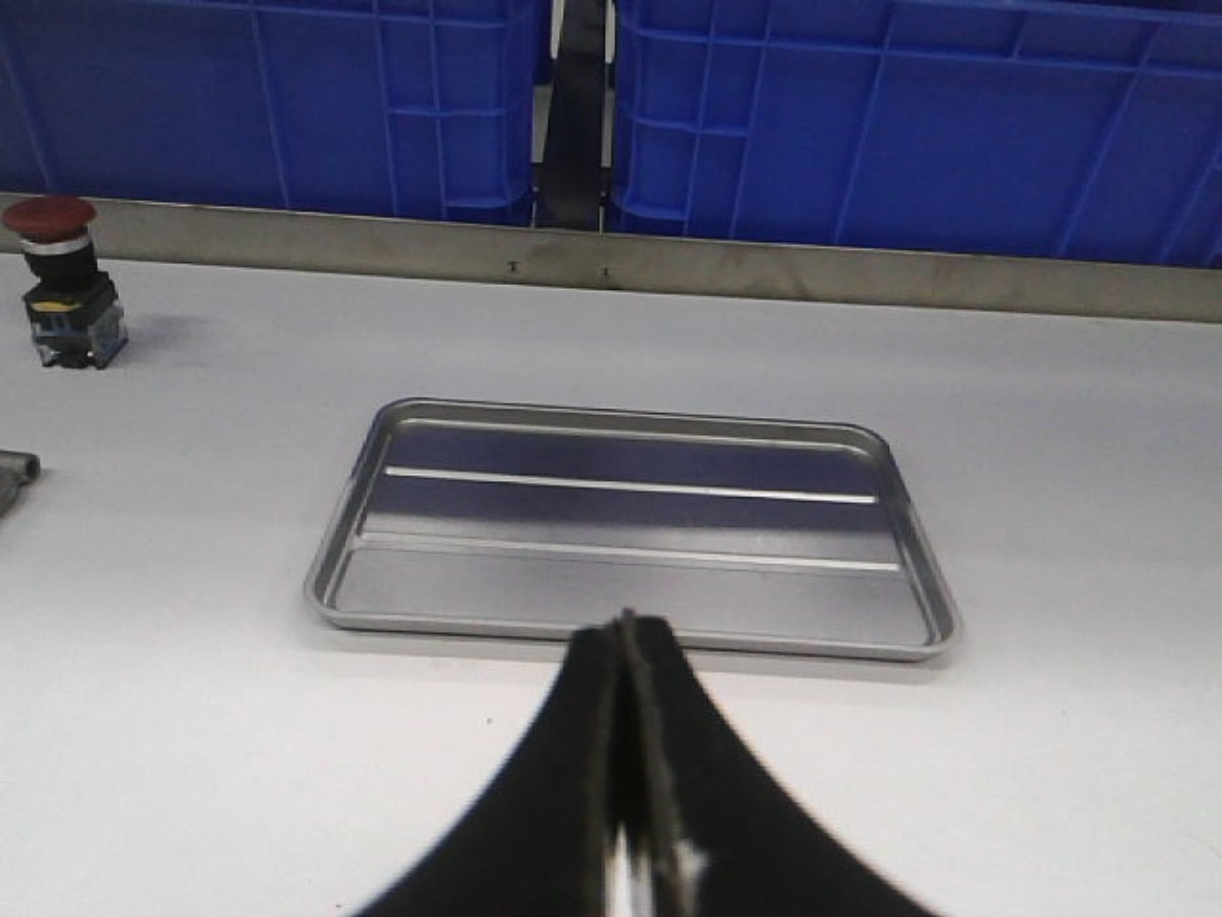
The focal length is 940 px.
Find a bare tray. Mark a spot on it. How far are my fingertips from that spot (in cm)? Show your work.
Where the fingertips would meet: at (629, 695), depth ≈ 11.7 cm
Bare tray: at (342, 553), depth ≈ 36.3 cm
Ahead = object depth - fingertip depth = 36.3 - 11.7 = 24.6 cm
Right of the fingertips ≈ -10.4 cm
Down from the fingertips ≈ 1.3 cm
Total distance = √(ahead² + right² + down²) = √(24.6² + (-10.4)² + 1.3²) = 26.7 cm
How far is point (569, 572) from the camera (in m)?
0.364
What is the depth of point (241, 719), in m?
0.301
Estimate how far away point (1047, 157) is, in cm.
53.8
